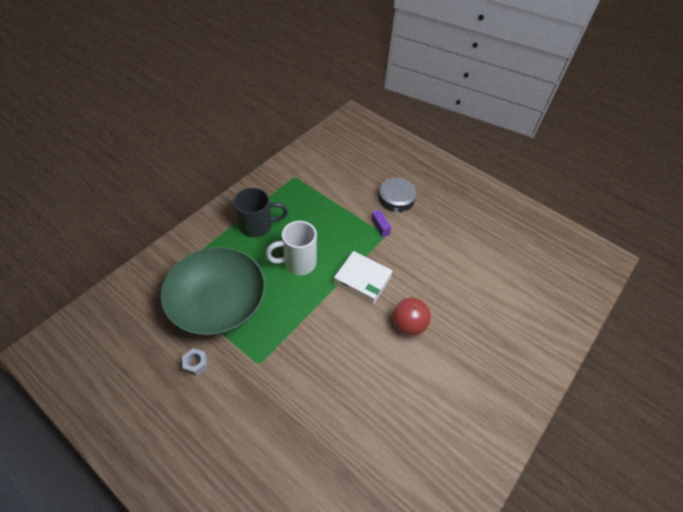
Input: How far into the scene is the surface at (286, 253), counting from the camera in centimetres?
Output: 92.9
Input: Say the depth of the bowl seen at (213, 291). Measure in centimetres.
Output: 93.2
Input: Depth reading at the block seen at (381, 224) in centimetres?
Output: 102.1
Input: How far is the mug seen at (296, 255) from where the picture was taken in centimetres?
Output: 91.4
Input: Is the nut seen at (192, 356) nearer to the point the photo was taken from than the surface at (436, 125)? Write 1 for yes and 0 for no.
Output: 1
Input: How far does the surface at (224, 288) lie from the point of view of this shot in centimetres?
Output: 93.8
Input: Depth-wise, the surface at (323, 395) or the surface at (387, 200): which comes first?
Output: surface at (323, 395)
